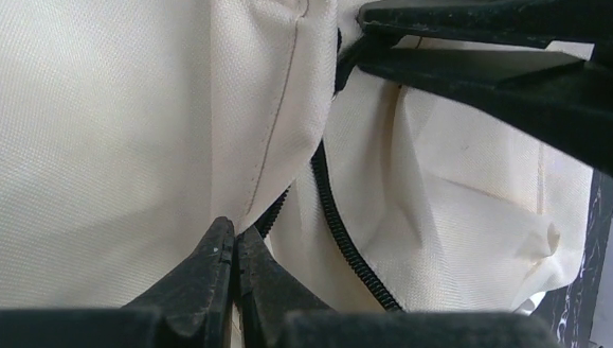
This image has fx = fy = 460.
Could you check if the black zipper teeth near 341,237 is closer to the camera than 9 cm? no
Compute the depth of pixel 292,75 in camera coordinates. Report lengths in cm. 13.5
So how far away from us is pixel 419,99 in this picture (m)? 0.187
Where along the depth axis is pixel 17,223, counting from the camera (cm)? 11.4
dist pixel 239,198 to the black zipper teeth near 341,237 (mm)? 44
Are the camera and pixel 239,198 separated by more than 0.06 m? yes
